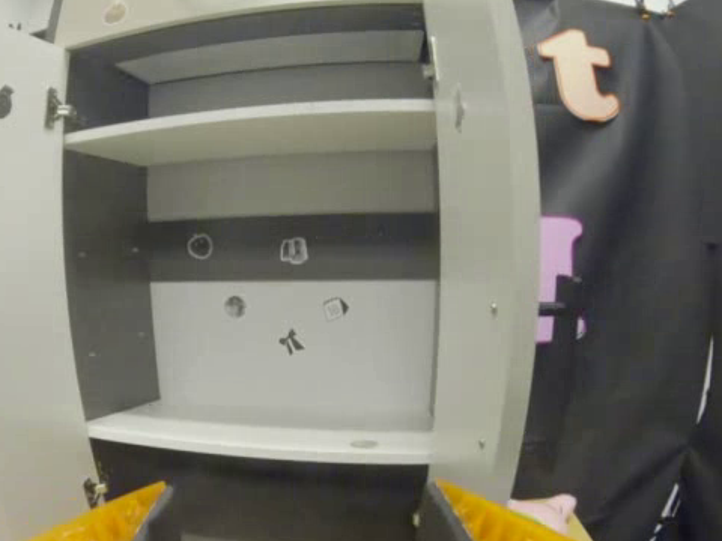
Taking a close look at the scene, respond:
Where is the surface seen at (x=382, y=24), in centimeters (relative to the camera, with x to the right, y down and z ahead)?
(4.1, -37.7, 57.4)

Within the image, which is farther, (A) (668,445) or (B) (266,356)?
(A) (668,445)

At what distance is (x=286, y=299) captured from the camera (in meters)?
0.831

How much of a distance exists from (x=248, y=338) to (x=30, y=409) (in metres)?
0.428

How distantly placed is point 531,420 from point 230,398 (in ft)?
2.345

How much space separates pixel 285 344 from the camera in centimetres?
83.6

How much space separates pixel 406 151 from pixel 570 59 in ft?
2.202

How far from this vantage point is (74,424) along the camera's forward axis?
54.4cm

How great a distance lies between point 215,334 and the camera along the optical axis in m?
0.837

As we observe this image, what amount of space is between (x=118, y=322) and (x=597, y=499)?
130.6cm

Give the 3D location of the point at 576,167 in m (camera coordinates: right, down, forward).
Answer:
(0.520, -0.284, 1.052)

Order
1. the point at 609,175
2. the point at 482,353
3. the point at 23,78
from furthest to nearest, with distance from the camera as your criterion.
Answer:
the point at 609,175 → the point at 23,78 → the point at 482,353

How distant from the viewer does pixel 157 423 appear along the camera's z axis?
65.3 cm

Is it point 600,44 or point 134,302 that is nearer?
point 134,302

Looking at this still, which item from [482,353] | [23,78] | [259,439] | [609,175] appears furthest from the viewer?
[609,175]

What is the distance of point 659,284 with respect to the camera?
1058 mm

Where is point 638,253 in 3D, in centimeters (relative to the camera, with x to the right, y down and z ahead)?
(69.4, -6.2, 106.0)

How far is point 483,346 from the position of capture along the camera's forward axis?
325mm

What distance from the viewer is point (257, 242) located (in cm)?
82.5

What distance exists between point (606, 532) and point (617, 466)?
27.4 cm

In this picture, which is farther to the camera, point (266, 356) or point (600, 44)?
point (600, 44)

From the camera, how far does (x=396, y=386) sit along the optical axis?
832 mm

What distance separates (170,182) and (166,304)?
0.257 meters
